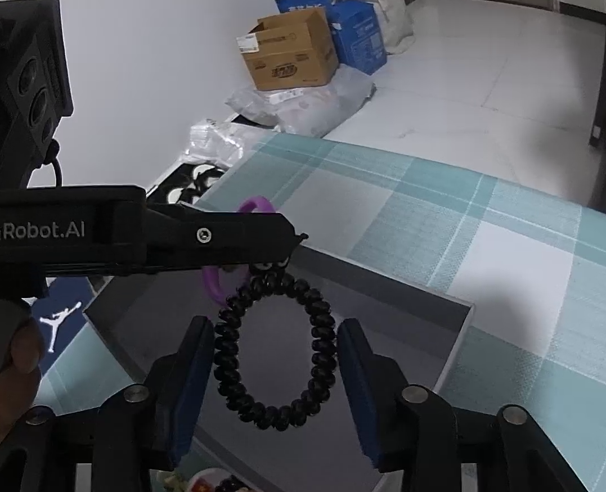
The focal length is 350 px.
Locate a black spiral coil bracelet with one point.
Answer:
(319, 342)

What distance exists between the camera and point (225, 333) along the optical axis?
11.9 cm

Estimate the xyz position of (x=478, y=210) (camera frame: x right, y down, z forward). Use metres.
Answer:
(0.122, -0.023, 0.217)

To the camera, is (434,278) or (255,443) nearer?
(255,443)

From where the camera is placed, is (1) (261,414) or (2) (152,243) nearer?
(2) (152,243)

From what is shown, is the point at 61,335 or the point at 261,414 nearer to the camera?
the point at 261,414

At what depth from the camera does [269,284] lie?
127mm

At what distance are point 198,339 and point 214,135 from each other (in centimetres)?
100.8

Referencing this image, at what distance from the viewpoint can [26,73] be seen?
8.8 centimetres

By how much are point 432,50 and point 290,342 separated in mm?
1501

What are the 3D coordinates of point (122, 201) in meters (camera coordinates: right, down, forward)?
(-0.041, -0.010, 0.071)

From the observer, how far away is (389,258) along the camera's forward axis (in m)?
0.217

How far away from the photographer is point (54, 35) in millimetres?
95

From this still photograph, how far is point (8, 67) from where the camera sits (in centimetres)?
7.2

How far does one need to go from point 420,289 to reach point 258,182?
0.206 meters

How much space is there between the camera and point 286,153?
12.45 inches

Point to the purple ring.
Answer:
(213, 283)

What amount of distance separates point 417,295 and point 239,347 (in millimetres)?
114

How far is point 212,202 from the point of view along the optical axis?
30.1 centimetres
